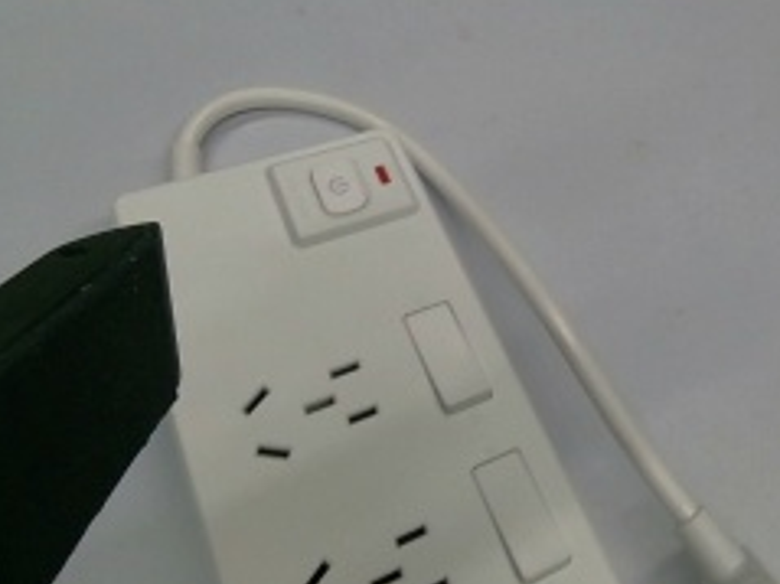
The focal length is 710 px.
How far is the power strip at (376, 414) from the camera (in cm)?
17.5
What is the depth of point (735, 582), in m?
0.172
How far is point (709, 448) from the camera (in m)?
0.215
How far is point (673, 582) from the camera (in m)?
0.195
